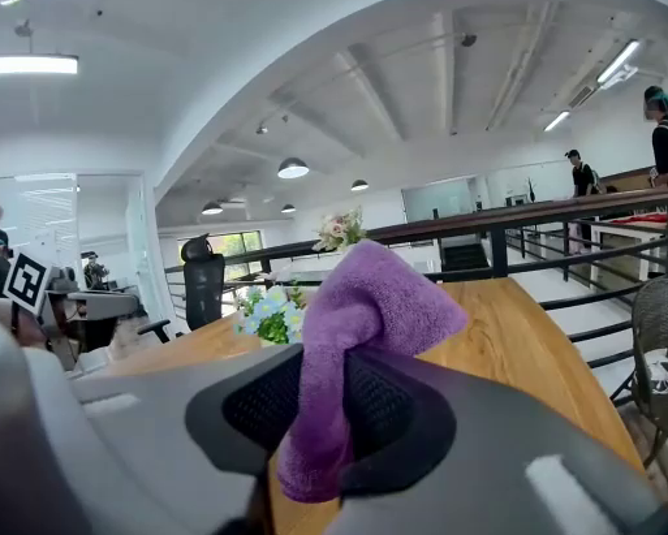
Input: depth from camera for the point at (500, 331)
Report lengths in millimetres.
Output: 334
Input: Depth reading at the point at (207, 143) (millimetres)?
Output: 1494
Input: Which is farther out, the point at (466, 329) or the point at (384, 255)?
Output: point at (466, 329)
